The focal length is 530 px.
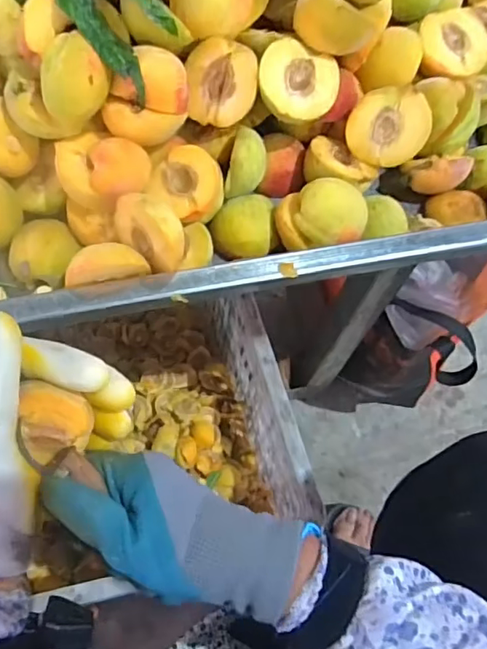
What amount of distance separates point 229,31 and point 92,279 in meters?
0.243

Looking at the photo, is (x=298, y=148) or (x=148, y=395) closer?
(x=298, y=148)

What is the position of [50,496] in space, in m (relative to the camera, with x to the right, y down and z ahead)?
(-0.109, 0.098, 0.284)

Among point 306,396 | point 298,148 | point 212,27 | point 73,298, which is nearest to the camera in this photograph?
point 73,298

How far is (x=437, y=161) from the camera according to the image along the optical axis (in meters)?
0.506

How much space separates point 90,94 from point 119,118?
0.116 feet

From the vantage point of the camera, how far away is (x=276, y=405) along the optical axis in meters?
0.559

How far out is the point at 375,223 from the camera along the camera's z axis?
48.8cm

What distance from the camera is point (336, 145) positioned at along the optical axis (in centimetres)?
51.0

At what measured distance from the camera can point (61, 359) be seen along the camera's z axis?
0.931ft

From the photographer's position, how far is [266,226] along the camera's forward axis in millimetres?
469

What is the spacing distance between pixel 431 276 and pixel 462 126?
0.321 m

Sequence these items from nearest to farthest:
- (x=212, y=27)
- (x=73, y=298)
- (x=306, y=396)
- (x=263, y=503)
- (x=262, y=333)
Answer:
(x=73, y=298)
(x=212, y=27)
(x=262, y=333)
(x=263, y=503)
(x=306, y=396)

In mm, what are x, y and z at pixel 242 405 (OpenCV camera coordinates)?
(-4, 110, 705)

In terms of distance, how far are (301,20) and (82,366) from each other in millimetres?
350

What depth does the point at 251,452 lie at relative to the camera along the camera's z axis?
67.1 cm

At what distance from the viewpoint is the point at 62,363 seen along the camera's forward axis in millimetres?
283

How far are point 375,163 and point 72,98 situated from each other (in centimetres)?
26.7

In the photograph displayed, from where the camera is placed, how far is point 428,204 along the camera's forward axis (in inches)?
20.28

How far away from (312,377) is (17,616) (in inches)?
22.46

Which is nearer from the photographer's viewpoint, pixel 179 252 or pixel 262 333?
pixel 179 252

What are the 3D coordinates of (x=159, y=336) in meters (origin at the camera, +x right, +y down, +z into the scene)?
(-0.139, 0.022, 0.854)

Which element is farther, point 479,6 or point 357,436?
point 357,436
